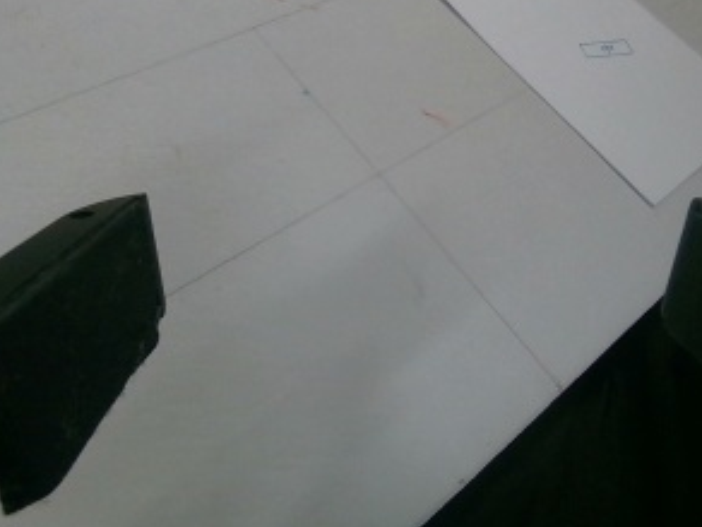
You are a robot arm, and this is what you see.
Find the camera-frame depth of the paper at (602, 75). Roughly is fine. I'd estimate 25 centimetres.
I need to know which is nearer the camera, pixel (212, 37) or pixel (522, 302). Pixel (522, 302), it seems.
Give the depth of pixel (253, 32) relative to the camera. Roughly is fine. 23 centimetres from the camera.
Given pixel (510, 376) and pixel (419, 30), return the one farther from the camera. That's pixel (419, 30).
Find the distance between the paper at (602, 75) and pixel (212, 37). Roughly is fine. Roughly 19 centimetres.
